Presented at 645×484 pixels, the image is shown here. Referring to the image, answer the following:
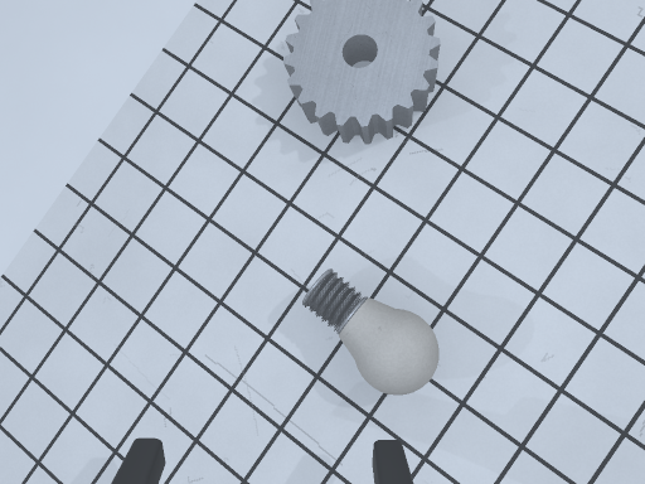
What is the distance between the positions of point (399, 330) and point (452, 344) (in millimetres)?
33

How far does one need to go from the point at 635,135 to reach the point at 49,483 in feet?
0.849

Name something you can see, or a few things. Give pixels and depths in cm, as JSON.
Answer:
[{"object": "gear", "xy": [373, 83], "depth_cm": 17.2}, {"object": "bulb", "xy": [377, 335], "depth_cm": 15.5}]

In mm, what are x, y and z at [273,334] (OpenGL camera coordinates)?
(-19, -35, -186)

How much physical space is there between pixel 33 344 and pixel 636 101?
25.3 centimetres

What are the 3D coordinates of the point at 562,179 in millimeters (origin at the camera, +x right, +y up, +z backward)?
(87, 23, -177)

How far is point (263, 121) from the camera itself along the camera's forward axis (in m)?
0.198

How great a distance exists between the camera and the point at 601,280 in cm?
17.1

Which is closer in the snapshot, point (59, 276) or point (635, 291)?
point (635, 291)

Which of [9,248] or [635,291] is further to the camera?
[9,248]

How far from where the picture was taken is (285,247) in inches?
7.47

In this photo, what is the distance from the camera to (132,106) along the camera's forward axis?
20.8 cm

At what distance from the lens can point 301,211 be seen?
191mm

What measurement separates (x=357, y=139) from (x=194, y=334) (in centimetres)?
10.0

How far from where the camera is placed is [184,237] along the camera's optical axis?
0.197 m

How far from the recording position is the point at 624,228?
0.172m

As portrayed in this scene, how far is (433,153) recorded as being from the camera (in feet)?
0.608
